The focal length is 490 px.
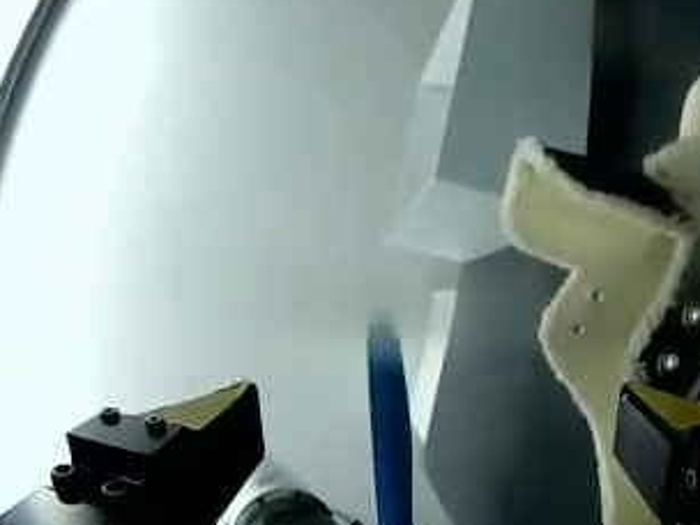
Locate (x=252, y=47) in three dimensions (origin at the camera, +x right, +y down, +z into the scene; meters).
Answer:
(-0.405, -0.813, 1.728)

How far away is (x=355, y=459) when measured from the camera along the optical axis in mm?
1689

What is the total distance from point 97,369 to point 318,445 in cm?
89.5

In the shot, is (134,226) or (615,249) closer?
(615,249)

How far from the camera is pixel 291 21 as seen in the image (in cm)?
173.2

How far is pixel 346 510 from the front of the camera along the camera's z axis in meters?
1.674

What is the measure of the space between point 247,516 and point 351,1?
1.849 meters

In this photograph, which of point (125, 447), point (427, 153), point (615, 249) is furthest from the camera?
point (427, 153)

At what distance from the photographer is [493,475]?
47.3 centimetres

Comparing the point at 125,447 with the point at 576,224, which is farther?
the point at 576,224

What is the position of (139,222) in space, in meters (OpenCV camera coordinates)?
(-0.799, -0.134, 1.708)

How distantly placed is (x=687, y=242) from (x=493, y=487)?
0.411 meters

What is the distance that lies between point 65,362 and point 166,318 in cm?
51.4

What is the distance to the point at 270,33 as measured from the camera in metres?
1.731

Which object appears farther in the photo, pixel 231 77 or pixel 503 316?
pixel 231 77

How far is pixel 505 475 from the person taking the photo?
17.51 inches

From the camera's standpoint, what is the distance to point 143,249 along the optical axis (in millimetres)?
1704

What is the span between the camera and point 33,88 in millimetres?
1725

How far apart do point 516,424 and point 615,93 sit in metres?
0.336

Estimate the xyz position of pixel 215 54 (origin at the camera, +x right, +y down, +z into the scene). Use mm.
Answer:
(-553, -789, 1728)

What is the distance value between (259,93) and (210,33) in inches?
13.80

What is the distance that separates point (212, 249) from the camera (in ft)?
5.600

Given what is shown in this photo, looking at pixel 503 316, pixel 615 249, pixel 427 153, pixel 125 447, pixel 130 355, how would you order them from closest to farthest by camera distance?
pixel 125 447 → pixel 615 249 → pixel 503 316 → pixel 427 153 → pixel 130 355
